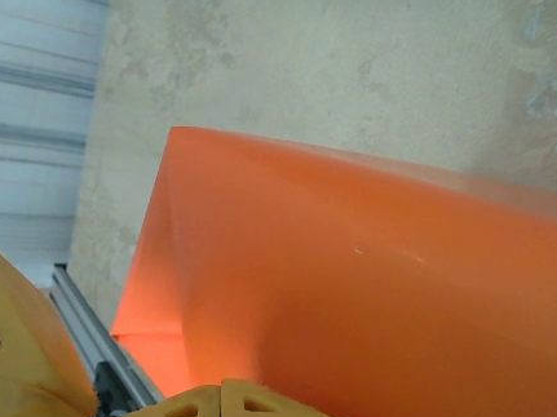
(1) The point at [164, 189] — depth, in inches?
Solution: around 5.1 inches
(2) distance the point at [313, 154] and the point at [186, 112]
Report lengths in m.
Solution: around 0.341 metres
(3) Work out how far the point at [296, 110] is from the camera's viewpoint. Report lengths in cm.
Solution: around 32.3 centimetres
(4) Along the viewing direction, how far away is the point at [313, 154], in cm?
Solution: around 10.3 centimetres
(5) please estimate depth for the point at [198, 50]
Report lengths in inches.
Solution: around 16.4 inches
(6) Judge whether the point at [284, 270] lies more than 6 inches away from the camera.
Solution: no
